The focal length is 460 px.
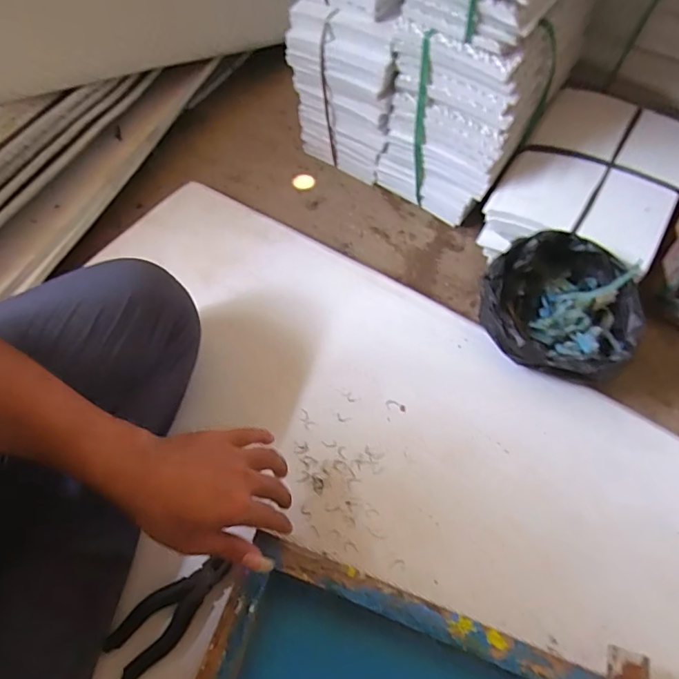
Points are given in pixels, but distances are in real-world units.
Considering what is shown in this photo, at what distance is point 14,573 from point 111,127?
621 millimetres

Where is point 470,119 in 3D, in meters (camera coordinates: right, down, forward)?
(0.155, -0.259, 0.537)

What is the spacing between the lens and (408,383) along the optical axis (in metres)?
0.54

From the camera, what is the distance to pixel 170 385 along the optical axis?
0.46 metres

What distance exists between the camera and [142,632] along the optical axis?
44.0cm

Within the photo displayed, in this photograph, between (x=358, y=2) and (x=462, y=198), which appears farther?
(x=462, y=198)

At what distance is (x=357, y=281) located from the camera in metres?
0.59

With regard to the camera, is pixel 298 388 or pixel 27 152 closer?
pixel 298 388

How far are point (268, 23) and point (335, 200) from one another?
0.49 meters

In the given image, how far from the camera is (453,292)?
62.9 centimetres

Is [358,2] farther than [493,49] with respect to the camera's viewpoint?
Yes

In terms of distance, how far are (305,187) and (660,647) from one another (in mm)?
700

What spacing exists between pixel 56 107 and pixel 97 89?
71 mm

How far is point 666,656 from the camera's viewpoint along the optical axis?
16.09 inches

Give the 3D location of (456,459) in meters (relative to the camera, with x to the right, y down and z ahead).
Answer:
(0.128, 0.131, 0.499)

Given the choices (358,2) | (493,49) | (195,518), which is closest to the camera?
(195,518)

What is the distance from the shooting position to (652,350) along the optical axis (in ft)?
1.86

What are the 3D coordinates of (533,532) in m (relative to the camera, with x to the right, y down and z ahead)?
(0.197, 0.196, 0.464)

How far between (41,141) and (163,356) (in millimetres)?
427

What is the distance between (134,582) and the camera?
0.45 metres

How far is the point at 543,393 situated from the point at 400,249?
0.927 feet

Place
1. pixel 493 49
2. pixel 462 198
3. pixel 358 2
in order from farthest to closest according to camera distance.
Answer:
pixel 462 198 > pixel 358 2 > pixel 493 49

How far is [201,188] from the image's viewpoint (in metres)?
0.71
